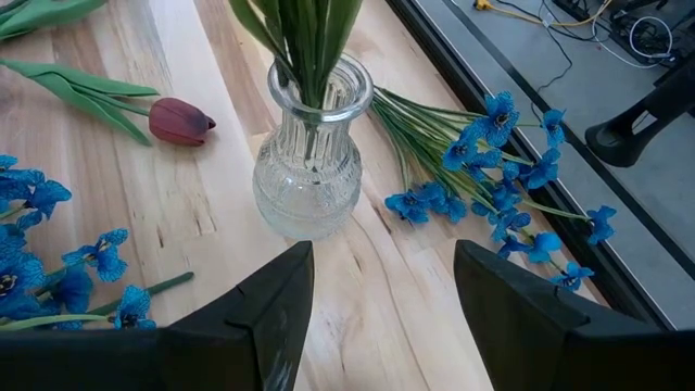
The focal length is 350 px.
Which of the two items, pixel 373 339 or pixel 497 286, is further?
pixel 373 339

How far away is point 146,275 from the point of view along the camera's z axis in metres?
0.236

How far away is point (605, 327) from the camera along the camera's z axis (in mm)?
58

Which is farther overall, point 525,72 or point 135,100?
point 525,72

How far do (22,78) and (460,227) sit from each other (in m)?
0.392

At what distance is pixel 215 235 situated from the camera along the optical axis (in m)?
0.259

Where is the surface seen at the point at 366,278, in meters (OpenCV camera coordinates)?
(0.011, 0.061, 0.264)

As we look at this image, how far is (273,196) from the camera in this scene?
221mm

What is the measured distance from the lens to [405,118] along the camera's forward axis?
32.5 centimetres

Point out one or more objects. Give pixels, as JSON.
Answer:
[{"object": "clear vase", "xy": [312, 153]}]

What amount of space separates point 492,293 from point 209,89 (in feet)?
1.045

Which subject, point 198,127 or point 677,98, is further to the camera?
point 677,98

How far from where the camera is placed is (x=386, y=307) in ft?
0.839

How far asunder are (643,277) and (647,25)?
5.978ft

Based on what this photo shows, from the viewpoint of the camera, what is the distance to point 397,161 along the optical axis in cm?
32.4

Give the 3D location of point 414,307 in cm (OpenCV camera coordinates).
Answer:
(4.6, 8.2, 26.0)

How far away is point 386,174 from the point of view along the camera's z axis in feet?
1.033

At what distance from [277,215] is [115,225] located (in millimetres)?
119
